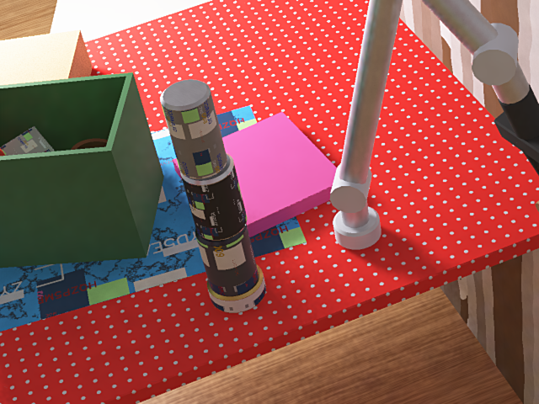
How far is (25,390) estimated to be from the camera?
1.570 metres

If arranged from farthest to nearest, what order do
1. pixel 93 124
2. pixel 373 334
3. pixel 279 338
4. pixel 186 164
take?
pixel 373 334
pixel 93 124
pixel 279 338
pixel 186 164

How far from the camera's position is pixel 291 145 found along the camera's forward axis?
1.853 m

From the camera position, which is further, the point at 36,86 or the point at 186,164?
the point at 36,86

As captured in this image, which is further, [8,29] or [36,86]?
[8,29]

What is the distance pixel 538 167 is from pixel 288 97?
59.4cm

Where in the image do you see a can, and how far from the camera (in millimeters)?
(216, 204), 1478 millimeters

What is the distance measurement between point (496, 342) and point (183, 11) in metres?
0.955

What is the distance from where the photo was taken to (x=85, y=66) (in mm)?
2142

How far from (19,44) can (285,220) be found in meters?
0.723

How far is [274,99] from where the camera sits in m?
2.009

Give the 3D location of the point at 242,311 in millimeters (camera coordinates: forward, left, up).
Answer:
(1612, 39, -162)

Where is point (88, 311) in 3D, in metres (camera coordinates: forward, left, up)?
(1.671, 0.277, -0.168)

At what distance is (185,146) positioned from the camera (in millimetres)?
1418

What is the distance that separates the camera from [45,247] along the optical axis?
174.0cm

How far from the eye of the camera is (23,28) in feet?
12.321

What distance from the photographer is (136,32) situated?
226.9 centimetres

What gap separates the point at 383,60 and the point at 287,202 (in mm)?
371
